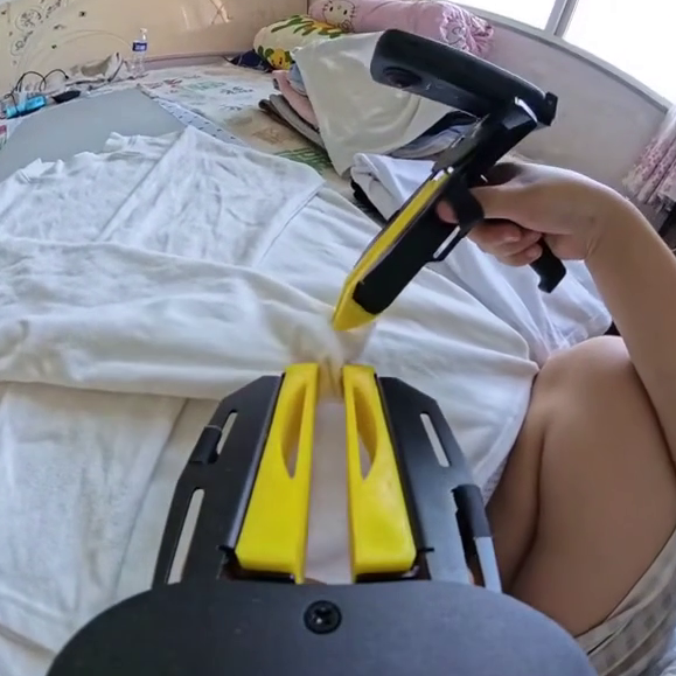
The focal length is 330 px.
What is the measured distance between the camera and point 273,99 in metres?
0.651

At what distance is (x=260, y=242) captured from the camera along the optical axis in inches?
11.61

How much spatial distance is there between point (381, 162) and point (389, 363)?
1.029 ft

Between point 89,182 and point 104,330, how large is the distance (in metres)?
0.364

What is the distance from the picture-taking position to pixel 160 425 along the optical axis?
174mm

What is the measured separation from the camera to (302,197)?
15.10 inches

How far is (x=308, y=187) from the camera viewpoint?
1.338 ft

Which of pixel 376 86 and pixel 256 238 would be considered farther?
pixel 376 86

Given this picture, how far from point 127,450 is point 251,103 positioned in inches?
38.69

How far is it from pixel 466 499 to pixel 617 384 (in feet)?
0.819

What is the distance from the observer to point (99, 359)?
186 mm

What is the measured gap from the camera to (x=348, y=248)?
1.124 ft

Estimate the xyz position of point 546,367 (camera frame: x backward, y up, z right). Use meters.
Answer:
(-0.302, -0.028, 0.219)

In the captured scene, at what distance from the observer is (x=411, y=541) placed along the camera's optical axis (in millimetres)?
61

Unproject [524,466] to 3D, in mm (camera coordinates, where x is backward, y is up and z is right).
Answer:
(-259, -116, 174)

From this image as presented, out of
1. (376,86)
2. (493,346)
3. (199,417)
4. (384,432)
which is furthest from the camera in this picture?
(376,86)

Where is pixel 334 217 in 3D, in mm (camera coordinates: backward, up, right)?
(-379, 144, -4)

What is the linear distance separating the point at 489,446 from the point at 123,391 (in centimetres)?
26.9

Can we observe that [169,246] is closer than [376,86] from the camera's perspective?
Yes

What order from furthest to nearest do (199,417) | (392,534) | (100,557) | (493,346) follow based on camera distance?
(493,346) > (199,417) > (100,557) > (392,534)

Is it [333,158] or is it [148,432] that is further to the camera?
[333,158]

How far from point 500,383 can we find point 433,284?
0.123 m

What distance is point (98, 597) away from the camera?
103 millimetres
